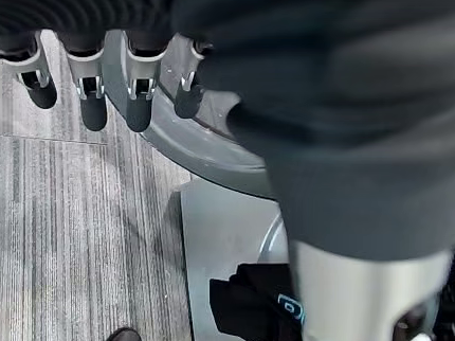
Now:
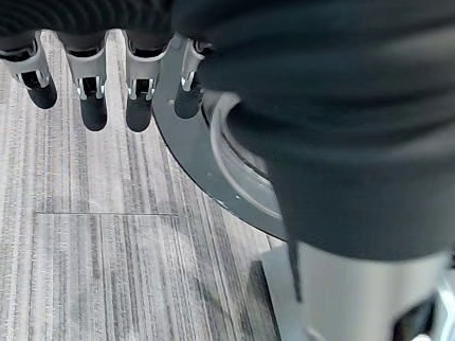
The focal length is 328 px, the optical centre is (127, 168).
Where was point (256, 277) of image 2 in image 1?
[173, 206]
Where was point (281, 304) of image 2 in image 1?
[191, 230]
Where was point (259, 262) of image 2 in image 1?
[179, 192]
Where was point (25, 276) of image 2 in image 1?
out of view
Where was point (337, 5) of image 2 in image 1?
on the gripper
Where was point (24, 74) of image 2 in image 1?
on the gripper
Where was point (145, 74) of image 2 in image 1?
on the gripper
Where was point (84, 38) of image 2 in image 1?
on the gripper
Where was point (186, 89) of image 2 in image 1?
on the gripper
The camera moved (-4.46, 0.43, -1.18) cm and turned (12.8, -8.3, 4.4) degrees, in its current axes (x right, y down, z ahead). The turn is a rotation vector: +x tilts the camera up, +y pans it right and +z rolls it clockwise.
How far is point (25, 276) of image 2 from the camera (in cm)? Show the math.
Match in image 1: out of view, so can't triangulate
Depth by eye ≈ 52.6 cm
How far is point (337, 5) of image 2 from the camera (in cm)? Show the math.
Match in image 1: it moves with the camera, so can't triangulate
Depth by eye ≈ 4.8 cm
